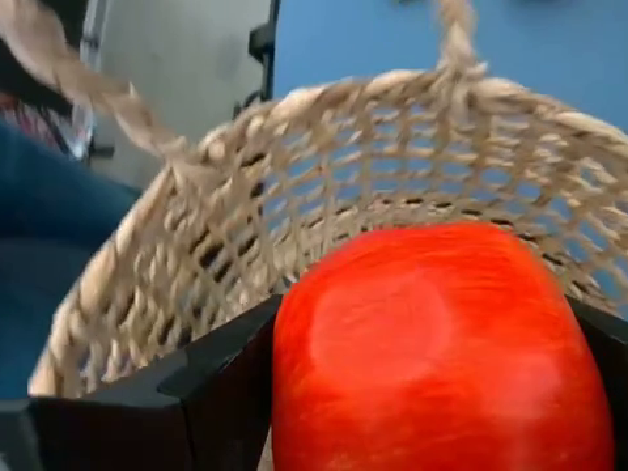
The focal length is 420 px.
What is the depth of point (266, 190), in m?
0.275
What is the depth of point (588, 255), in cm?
26.6
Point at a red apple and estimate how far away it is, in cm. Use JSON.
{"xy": [441, 352], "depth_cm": 6.8}
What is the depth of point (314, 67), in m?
0.428
